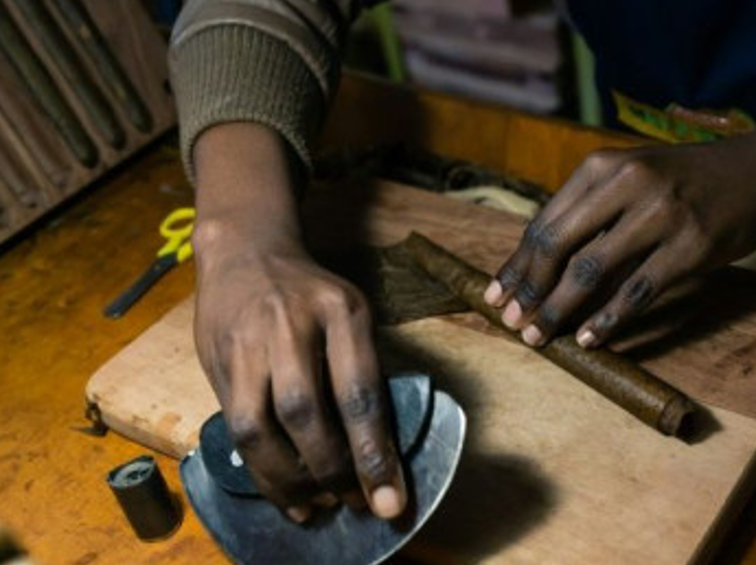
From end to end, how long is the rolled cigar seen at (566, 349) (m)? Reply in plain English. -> 0.154 m, roughly.
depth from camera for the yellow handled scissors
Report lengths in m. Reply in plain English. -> 0.727 m from the camera.
